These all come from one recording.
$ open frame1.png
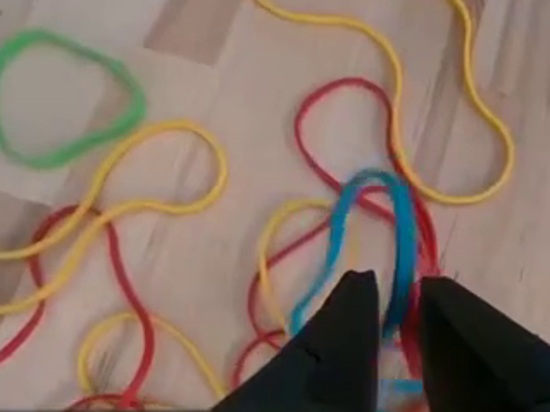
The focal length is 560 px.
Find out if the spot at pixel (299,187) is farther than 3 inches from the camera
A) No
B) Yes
B) Yes
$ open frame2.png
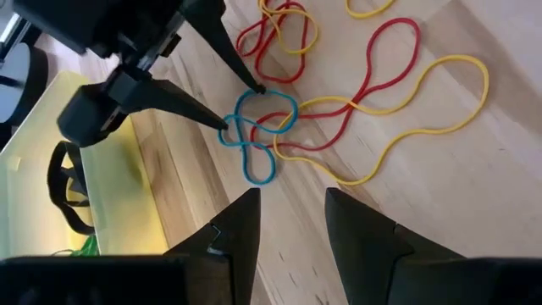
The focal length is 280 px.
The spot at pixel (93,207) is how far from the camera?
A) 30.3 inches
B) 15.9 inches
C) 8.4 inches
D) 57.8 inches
C) 8.4 inches
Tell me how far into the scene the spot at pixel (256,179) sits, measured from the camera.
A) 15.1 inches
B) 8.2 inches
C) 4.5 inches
B) 8.2 inches
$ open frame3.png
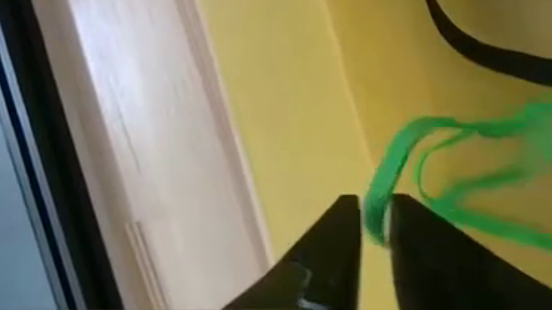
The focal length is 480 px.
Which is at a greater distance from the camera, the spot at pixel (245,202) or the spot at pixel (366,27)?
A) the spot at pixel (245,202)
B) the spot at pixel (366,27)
A) the spot at pixel (245,202)
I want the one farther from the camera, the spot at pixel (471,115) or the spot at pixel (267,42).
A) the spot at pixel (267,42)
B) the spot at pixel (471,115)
A) the spot at pixel (267,42)
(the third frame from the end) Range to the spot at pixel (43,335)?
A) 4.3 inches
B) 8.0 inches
B) 8.0 inches
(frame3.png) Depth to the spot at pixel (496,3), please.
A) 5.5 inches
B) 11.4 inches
A) 5.5 inches
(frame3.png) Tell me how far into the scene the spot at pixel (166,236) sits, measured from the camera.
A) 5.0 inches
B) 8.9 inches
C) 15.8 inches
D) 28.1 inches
B) 8.9 inches
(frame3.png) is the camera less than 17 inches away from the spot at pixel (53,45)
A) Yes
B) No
A) Yes
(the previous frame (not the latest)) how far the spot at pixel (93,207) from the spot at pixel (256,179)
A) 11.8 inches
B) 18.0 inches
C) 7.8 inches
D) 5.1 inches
D) 5.1 inches
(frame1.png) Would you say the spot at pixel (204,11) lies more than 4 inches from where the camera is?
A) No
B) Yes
B) Yes
